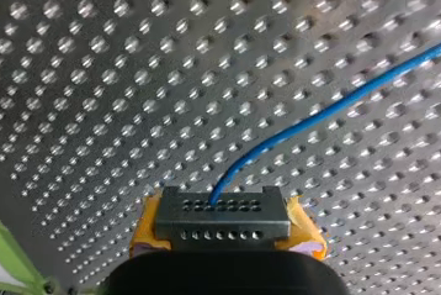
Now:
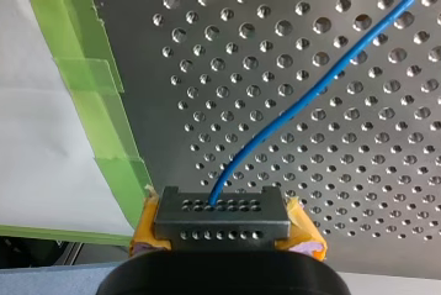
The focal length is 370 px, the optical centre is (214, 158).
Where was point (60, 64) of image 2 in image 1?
out of view
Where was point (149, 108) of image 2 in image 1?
[0, 192]
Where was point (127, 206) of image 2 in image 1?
[4, 263]
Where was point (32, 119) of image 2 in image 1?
out of view
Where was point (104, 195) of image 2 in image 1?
out of view
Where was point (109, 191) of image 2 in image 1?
out of view
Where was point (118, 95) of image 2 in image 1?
out of view
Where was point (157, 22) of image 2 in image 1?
out of view
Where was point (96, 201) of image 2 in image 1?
out of view
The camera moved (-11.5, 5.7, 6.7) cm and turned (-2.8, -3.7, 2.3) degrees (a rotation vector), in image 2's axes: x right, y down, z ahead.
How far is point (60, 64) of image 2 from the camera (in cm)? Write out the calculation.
Match in image 1: out of view, so can't triangulate
Depth ~ 25.3 cm
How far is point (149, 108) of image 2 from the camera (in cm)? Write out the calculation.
Match in image 1: (0, 192)
Lens distortion: small
Without the rotation = (0, 192) rotated by (2.8, 3.7, -2.3) degrees = (33, 181)
Parallax in x = 33 - 149 = -116 px
Pixels from centre = 33 - 214 = -181 px
Depth = (focal length * move right - pixels from centre * move ahead) / parallax = (370 * (-11.5) - (-181) * 6.7) / (-116) = (-4255 - (-1212.7)) / (-116) = -3042.3 / (-116) = 26.2 cm
